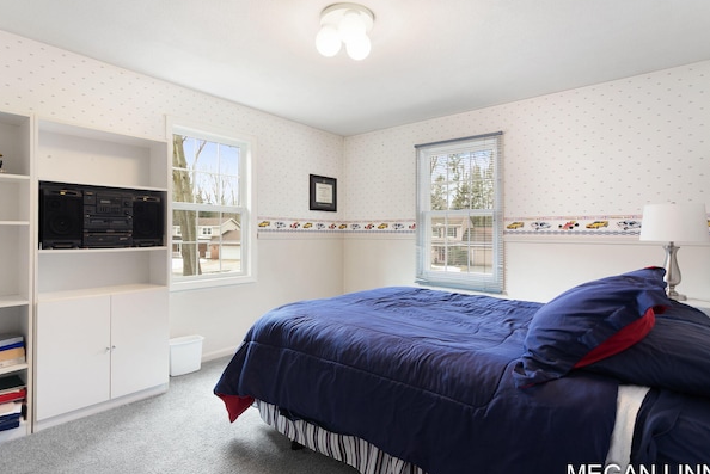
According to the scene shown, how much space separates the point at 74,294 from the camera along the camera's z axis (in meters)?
2.54

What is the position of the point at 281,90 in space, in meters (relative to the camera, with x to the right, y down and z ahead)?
(-0.65, -1.30, 3.39)

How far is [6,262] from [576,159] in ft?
14.2

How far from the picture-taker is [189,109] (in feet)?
11.0

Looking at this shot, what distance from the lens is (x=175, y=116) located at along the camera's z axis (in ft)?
10.7

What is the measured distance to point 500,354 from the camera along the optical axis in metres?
1.53

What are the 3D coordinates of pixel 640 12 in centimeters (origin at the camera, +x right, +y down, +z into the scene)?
(161, -127, 222)

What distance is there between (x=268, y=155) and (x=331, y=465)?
3.02m

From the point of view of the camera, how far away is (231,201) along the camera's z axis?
384cm

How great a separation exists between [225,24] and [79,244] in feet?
5.51

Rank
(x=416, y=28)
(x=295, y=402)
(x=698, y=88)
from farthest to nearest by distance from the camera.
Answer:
(x=698, y=88) > (x=416, y=28) > (x=295, y=402)

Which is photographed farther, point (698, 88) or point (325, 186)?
point (325, 186)

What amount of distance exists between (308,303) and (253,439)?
832 mm

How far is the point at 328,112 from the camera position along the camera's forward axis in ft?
13.1

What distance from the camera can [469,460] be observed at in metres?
1.33

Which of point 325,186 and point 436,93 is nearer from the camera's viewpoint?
point 436,93

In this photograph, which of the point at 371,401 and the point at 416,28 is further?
the point at 416,28

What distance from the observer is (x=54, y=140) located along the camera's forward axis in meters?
2.63

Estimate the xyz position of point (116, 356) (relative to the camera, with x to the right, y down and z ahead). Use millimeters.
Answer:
(-1617, 809, 2577)

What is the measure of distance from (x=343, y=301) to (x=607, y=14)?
2303 mm

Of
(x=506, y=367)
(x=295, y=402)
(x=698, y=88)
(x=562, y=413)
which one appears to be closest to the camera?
(x=562, y=413)

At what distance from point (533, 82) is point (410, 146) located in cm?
146

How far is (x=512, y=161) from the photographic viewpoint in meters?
3.71
